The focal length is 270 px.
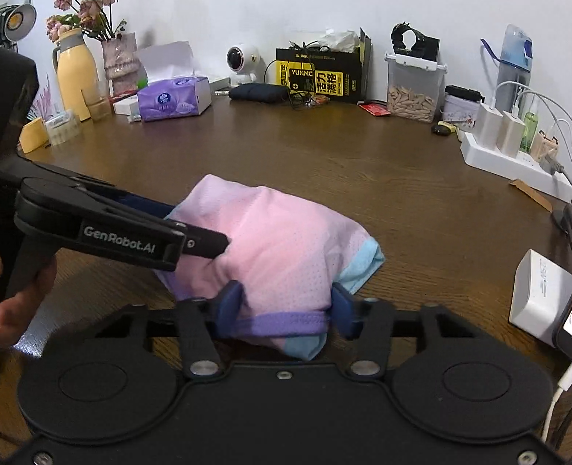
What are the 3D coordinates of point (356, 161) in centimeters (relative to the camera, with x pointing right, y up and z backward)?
(8.6, 8.7, -31.8)

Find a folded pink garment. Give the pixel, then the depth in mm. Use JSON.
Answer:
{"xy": [277, 246], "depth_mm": 154}

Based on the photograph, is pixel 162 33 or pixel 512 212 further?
pixel 162 33

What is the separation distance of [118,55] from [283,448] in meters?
0.981

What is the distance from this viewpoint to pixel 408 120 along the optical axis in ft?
1.451

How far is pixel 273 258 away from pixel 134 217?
0.075 m

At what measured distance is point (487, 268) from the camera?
184 mm

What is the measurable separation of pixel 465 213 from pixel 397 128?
0.753 ft

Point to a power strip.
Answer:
(519, 169)

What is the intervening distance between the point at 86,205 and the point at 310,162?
0.851ft

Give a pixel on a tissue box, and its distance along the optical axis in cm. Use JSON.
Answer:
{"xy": [173, 98], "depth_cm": 44.8}

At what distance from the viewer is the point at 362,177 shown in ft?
0.948

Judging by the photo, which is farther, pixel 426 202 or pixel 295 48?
pixel 295 48

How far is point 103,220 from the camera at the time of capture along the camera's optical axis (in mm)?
97

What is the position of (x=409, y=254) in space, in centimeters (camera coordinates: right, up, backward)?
(10.0, -1.8, -20.3)

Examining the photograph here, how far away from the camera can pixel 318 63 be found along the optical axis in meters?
0.475

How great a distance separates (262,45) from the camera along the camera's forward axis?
0.572 metres

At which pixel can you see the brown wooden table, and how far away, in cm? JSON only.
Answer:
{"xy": [321, 169], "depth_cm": 30.2}

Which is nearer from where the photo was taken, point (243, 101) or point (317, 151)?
point (317, 151)

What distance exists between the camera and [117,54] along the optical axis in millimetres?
598

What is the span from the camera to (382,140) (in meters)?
0.366
